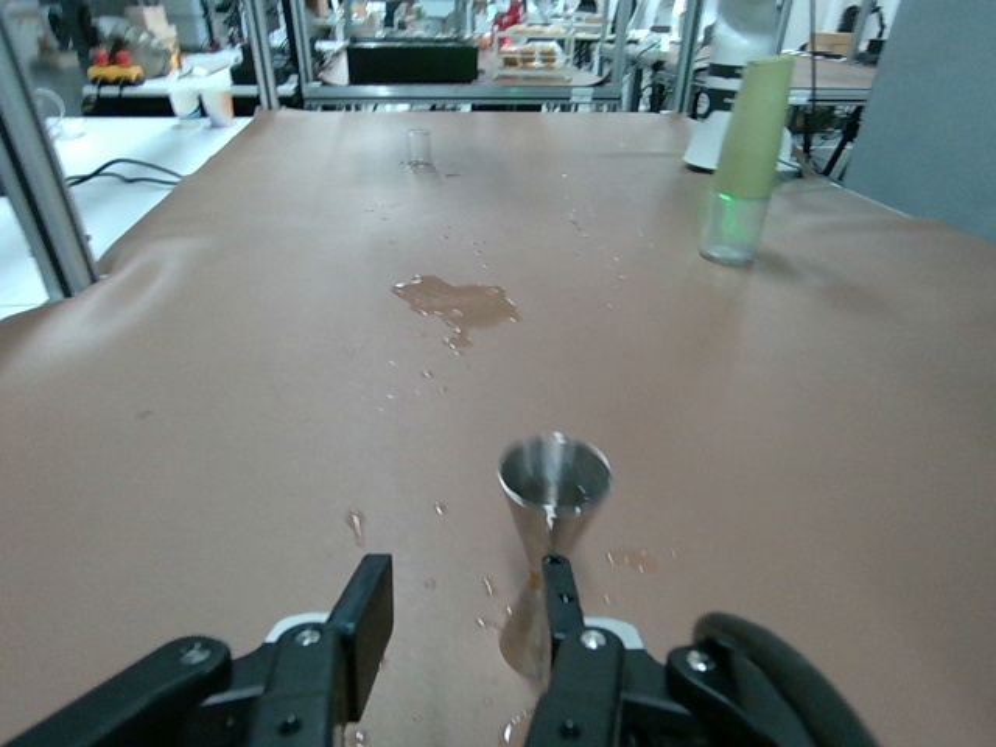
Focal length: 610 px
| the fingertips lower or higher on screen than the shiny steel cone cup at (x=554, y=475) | lower |
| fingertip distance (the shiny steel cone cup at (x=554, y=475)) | 11.3 centimetres |
